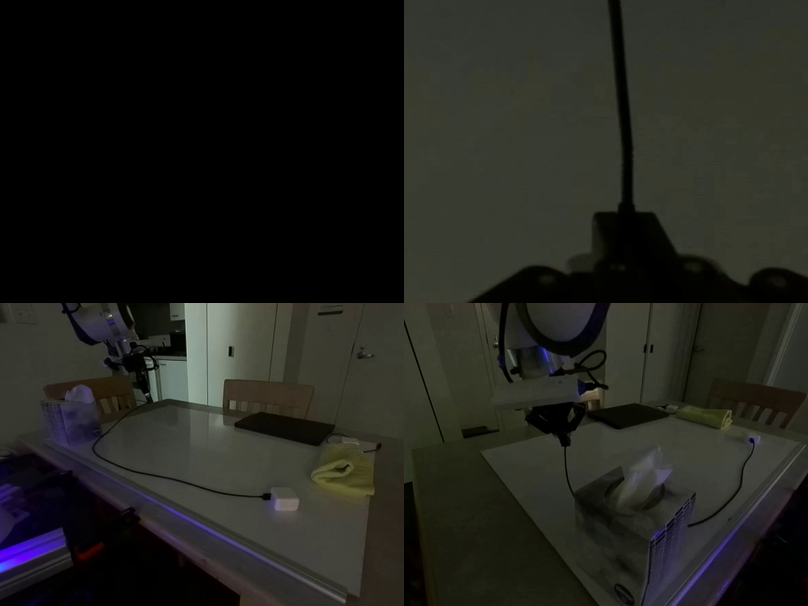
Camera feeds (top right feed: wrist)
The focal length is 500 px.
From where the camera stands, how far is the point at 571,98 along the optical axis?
246 mm

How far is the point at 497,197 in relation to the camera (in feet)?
0.910

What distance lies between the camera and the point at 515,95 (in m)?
0.245

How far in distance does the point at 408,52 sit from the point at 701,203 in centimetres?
16.7

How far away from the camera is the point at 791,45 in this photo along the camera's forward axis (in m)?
0.230

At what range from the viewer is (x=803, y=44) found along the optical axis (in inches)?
9.06

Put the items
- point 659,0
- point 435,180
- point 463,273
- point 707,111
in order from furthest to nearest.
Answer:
1. point 463,273
2. point 435,180
3. point 707,111
4. point 659,0

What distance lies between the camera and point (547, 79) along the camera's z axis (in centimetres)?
24.1

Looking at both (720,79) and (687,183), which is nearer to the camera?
(720,79)

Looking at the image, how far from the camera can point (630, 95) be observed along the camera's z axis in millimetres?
244

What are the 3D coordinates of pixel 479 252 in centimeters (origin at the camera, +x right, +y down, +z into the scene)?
(-7.8, 6.2, 29.9)

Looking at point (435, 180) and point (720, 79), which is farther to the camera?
point (435, 180)

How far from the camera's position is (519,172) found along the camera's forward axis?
26.8 centimetres

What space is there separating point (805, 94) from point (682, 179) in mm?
68

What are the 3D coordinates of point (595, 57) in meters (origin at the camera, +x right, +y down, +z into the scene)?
(-0.005, -0.043, 0.235)

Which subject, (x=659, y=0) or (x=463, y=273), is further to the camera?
(x=463, y=273)

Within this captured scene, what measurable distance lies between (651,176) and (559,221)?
0.059m

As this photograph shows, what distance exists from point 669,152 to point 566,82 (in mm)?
63

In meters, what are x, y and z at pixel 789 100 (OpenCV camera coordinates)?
(0.082, -0.022, 0.243)

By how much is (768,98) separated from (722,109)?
20 mm

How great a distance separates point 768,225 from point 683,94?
0.090 m

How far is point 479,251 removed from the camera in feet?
0.980

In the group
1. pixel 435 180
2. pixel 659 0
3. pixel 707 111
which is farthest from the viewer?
pixel 435 180
